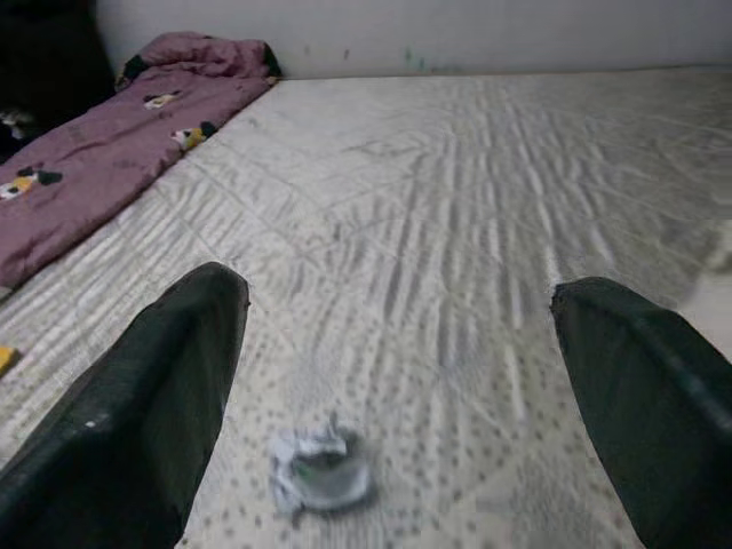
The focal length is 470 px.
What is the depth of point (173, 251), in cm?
69.3
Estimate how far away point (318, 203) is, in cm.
77.2
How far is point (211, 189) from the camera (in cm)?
84.8
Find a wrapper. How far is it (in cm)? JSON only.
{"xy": [321, 474], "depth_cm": 35.1}
